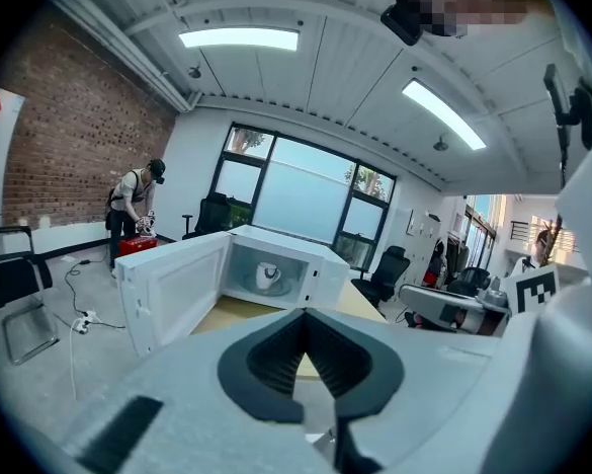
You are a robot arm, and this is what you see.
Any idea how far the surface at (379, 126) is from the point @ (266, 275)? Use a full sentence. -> The real-world distance between the surface at (379, 126) and the point @ (266, 275) is approximately 2.66 m.
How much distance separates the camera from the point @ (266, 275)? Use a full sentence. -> From the viewpoint of this photo, the point @ (266, 275) is 0.57 m away.
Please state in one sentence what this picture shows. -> The picture shows a wide-angle view past a dark gripper towards an open white microwave with a white object inside, in a bright room with office chairs and a person standing in the background.
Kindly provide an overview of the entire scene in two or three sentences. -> A gripper with dark jaws occupies the foreground, facing a white microwave whose door stands open. Beyond it is a room with a brick wall on the left, large dark-framed windows, several black chairs and bright ceiling lights. A person wearing dark headgear stands near the brick wall, beside a red object.
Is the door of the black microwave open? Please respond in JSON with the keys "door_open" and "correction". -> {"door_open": true, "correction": "The microwave is white, not black."}
